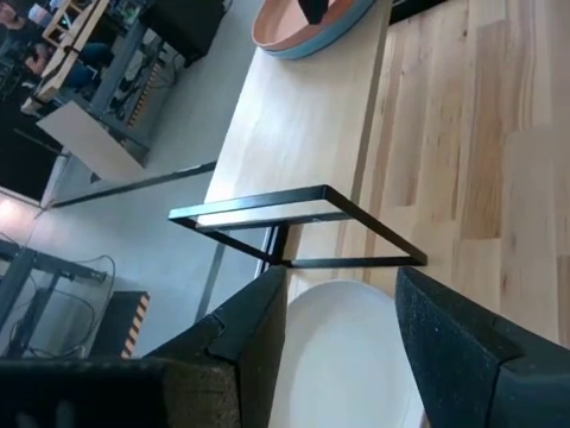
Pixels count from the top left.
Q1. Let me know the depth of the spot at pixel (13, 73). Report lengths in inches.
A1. Its depth is about 129.9 in.

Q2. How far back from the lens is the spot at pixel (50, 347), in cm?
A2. The spot at pixel (50, 347) sits about 291.8 cm away.

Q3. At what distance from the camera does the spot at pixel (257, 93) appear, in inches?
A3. Approximately 18.1 in.

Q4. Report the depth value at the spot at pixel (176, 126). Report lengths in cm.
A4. Estimated at 342.8 cm.

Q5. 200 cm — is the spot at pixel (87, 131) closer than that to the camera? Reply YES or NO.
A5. NO

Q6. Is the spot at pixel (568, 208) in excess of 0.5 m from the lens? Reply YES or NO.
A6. NO

